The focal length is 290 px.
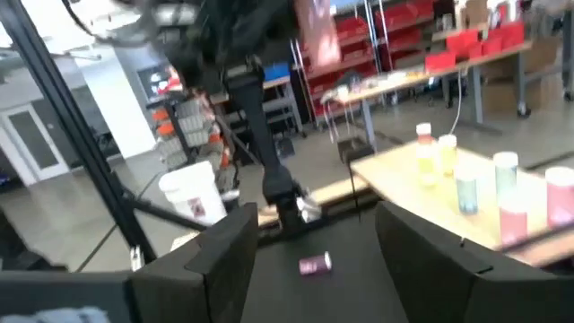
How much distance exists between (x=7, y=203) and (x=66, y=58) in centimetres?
274.8

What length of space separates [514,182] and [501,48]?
9.536ft

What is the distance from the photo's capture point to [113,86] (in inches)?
181.35

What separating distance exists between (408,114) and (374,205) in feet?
12.46

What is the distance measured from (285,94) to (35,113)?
153.88 inches

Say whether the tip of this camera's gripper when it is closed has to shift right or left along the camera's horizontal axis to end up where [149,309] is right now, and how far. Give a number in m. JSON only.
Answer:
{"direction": "left", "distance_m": 0.029}

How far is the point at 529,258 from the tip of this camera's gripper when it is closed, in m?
0.32

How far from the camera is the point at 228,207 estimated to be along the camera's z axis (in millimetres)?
2903

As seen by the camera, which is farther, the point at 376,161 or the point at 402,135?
the point at 402,135

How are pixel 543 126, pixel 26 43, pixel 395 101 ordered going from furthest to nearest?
pixel 395 101
pixel 543 126
pixel 26 43

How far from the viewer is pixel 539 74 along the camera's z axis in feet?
9.34

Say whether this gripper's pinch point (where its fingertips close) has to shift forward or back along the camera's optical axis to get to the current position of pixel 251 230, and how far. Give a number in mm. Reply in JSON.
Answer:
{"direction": "back", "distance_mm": 19}

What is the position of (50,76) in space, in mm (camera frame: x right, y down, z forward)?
(-449, -164, 542)

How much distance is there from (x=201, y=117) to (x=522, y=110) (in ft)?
10.65

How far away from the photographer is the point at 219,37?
0.22 meters

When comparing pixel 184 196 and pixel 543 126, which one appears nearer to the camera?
pixel 184 196

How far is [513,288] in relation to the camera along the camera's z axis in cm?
4.8

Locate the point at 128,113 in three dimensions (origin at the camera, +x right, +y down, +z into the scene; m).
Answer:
(-2.639, -0.826, 4.769)

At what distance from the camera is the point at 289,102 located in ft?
14.67

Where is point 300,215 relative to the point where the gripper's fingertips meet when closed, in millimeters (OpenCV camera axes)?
(22, 115, 635)

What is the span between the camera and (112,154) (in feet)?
16.60

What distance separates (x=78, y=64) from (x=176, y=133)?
3228 mm

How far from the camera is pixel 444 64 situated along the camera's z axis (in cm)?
258.5

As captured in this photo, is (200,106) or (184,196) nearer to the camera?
(184,196)

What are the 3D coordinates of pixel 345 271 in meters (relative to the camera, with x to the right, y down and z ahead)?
(0.113, 0.211, 0.566)

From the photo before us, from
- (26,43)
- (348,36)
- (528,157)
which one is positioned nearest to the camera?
(26,43)

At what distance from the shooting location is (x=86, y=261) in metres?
2.71
